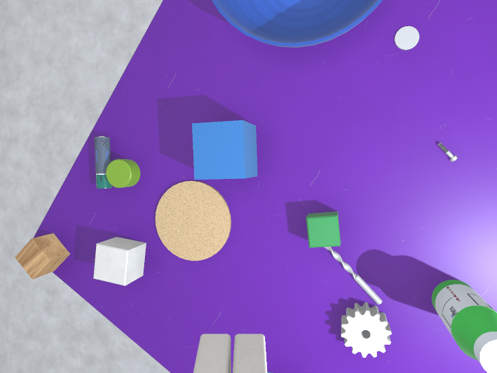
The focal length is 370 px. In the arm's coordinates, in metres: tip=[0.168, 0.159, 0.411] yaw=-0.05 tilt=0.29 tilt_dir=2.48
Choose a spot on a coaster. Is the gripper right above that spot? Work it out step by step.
Coaster: at (192, 220)
Spot straight below the gripper: (313, 211)
Offset right in the picture ≈ -0.146 m
Offset up in the picture ≈ -0.016 m
Picture right, in the arm's axes = (cos(yaw), sin(yaw)) = (cos(-0.05), sin(-0.05)) = (0.999, -0.050)
Picture up, in the arm's axes = (-sin(yaw), cos(yaw)) = (0.050, 0.999)
Move = offset right × picture right + offset up × picture up = -0.146 × (0.999, -0.050) + (-0.016) × (0.050, 0.999) = (-0.147, -0.009) m
Target = tip + move = (0.168, 0.159) + (-0.147, -0.009) = (0.021, 0.150) m
Distance to move = √((-0.147)² + (-0.009)²) = 0.147 m
Lined up (within 0.02 m)? 0.147 ≥ 0.02, so no
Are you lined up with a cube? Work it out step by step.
Cube: at (323, 229)
Spot straight below the gripper: (313, 211)
Offset right in the picture ≈ 0.013 m
Offset up in the picture ≈ -0.015 m
Picture right, in the arm's axes = (cos(yaw), sin(yaw)) = (cos(-0.05), sin(-0.05)) = (0.999, -0.050)
Picture up, in the arm's axes = (-sin(yaw), cos(yaw)) = (0.050, 0.999)
Move = offset right × picture right + offset up × picture up = 0.013 × (0.999, -0.050) + (-0.015) × (0.050, 0.999) = (0.012, -0.016) m
Target = tip + move = (0.168, 0.159) + (0.012, -0.016) = (0.180, 0.143) m
Distance to move = √(0.012² + (-0.016)²) = 0.02000 m
Lined up (within 0.02 m)? 0.02000 ≥ 0.02, so no
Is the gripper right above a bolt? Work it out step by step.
Bolt: at (448, 153)
Spot straight below the gripper: (313, 211)
Offset right in the picture ≈ 0.136 m
Offset up in the picture ≈ 0.065 m
Picture right, in the arm's axes = (cos(yaw), sin(yaw)) = (cos(-0.05), sin(-0.05)) = (0.999, -0.050)
Picture up, in the arm's axes = (-sin(yaw), cos(yaw)) = (0.050, 0.999)
Move = offset right × picture right + offset up × picture up = 0.136 × (0.999, -0.050) + 0.065 × (0.050, 0.999) = (0.139, 0.058) m
Target = tip + move = (0.168, 0.159) + (0.139, 0.058) = (0.307, 0.217) m
Distance to move = √(0.139² + 0.058²) = 0.151 m
Lined up (within 0.02 m)? 0.151 ≥ 0.02, so no
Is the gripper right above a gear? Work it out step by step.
Gear: at (365, 329)
Spot straight below the gripper: (313, 211)
Offset right in the picture ≈ 0.057 m
Offset up in the picture ≈ -0.122 m
Picture right, in the arm's axes = (cos(yaw), sin(yaw)) = (cos(-0.05), sin(-0.05)) = (0.999, -0.050)
Picture up, in the arm's axes = (-sin(yaw), cos(yaw)) = (0.050, 0.999)
Move = offset right × picture right + offset up × picture up = 0.057 × (0.999, -0.050) + (-0.122) × (0.050, 0.999) = (0.051, -0.125) m
Target = tip + move = (0.168, 0.159) + (0.051, -0.125) = (0.219, 0.034) m
Distance to move = √(0.051² + (-0.125)²) = 0.135 m
Lined up (within 0.02 m)? 0.135 ≥ 0.02, so no
